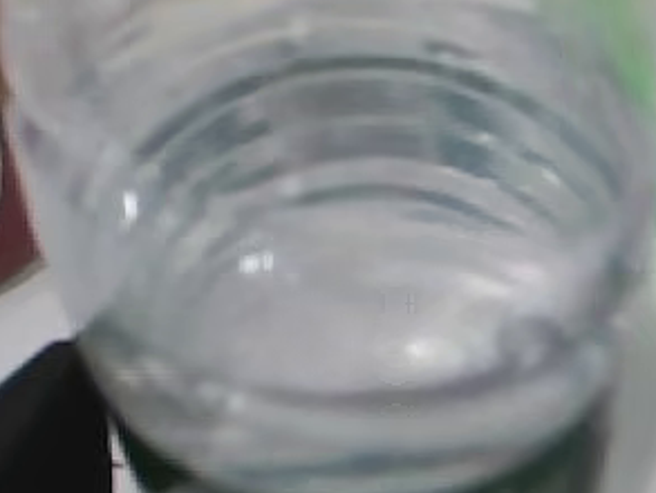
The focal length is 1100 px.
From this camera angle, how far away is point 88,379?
0.384 feet

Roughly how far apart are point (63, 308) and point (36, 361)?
8.8 cm

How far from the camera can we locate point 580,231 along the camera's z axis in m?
0.196

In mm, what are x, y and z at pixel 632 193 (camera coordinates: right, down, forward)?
(57, -10, 203)

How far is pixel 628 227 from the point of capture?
200mm

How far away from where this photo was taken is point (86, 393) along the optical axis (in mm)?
116

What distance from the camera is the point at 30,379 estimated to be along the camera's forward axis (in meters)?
0.112

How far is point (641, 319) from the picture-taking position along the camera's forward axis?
0.192 meters

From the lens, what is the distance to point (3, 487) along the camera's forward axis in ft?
0.319

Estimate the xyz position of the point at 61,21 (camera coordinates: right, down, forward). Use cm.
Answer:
(-6.0, -5.1, 25.2)

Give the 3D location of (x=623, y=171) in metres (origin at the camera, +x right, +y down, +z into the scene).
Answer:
(0.056, -0.014, 0.203)

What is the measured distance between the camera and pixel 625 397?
18.2 cm

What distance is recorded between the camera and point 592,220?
197mm
